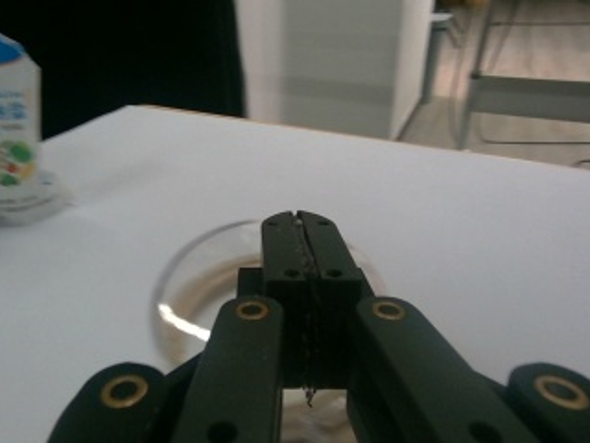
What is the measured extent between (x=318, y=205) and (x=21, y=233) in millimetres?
274

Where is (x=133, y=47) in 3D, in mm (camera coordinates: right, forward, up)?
(-535, 1283, 579)

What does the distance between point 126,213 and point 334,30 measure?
1.473 m

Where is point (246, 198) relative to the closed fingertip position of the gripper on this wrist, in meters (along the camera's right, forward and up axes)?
(-0.047, 0.277, 0.029)

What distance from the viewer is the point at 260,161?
456 millimetres

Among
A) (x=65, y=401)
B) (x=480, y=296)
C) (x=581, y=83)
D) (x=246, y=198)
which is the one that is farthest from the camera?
(x=581, y=83)

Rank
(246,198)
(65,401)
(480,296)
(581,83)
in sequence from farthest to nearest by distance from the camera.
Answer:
(581,83), (246,198), (480,296), (65,401)

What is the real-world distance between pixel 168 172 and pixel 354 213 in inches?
8.40

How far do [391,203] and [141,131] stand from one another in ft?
1.186

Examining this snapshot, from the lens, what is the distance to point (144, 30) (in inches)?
51.24

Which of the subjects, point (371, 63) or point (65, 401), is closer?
point (65, 401)

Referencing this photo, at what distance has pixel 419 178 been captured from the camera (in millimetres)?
411

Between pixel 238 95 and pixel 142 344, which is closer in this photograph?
pixel 142 344

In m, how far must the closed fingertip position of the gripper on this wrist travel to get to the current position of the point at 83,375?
0.188

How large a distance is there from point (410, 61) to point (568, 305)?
1.761 m

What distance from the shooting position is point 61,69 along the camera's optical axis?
3.653ft

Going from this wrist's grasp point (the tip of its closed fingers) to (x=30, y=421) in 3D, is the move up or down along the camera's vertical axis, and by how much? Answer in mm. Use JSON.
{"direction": "down", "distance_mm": 101}

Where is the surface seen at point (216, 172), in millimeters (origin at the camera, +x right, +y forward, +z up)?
(-87, 435, 54)

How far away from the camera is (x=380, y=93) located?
1680 millimetres

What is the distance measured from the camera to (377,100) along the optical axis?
5.590ft

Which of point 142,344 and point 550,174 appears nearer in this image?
point 142,344

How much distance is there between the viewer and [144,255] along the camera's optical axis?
31.8cm

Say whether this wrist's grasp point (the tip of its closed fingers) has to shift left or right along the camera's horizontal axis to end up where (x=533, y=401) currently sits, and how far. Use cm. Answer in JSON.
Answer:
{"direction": "right", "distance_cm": 3.3}

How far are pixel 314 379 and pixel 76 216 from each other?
35.5cm

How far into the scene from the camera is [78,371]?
228mm

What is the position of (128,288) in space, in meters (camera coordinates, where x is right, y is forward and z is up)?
(-0.123, 0.286, -0.050)

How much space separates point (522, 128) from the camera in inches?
85.31
